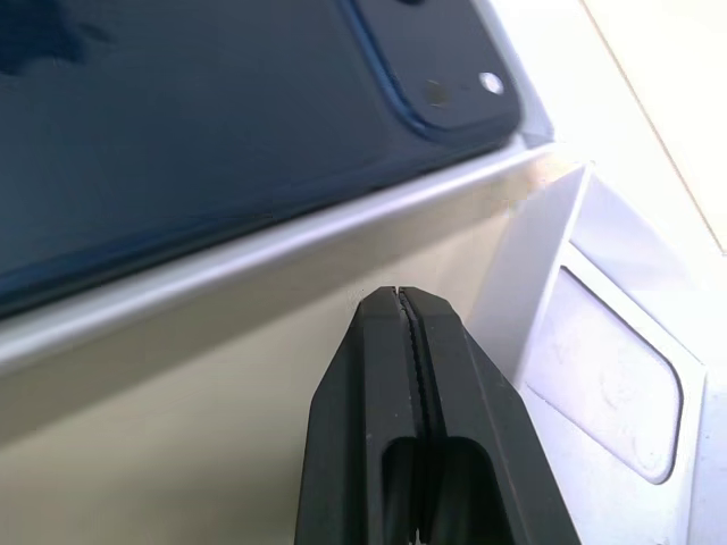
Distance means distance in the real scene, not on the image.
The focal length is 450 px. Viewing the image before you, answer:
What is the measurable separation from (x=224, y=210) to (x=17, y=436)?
0.052 m

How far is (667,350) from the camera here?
0.550 ft

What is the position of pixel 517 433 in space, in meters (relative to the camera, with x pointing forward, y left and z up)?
(0.061, -0.022, -0.022)

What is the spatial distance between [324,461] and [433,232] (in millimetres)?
77

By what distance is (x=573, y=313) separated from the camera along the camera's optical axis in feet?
0.475

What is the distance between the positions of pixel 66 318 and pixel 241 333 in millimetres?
31

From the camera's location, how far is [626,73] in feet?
0.751

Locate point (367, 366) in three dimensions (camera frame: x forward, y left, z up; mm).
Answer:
(65, -1, -14)

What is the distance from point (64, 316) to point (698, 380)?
0.683ft

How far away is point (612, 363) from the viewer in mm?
150

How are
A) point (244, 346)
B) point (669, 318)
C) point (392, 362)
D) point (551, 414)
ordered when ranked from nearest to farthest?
point (392, 362), point (244, 346), point (551, 414), point (669, 318)

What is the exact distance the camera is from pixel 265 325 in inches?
3.71

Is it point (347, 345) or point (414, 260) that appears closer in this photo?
point (347, 345)

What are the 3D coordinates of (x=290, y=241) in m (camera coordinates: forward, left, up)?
(0.094, 0.014, 0.006)

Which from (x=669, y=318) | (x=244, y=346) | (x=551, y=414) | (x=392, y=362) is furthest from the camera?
(x=669, y=318)

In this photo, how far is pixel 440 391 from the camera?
0.206 feet

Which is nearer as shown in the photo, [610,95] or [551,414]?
[551,414]

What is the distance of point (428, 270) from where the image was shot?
0.388 feet

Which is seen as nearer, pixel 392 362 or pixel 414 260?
pixel 392 362

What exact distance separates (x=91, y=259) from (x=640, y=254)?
17.2 centimetres

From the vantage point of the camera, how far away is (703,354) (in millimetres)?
176

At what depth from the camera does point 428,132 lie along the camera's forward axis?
0.116 meters

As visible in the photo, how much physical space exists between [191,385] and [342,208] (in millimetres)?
49
